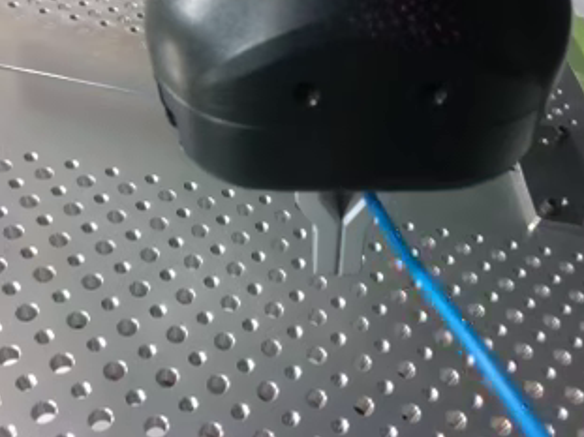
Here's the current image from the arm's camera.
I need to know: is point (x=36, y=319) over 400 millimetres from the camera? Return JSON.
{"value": false}

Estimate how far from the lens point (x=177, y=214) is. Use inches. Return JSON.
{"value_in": 11.2}

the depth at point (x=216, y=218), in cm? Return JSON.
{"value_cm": 28.9}

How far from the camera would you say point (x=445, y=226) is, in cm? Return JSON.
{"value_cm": 31.9}

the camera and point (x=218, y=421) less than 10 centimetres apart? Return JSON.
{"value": false}

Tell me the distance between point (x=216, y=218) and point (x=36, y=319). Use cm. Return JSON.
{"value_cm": 9.7}

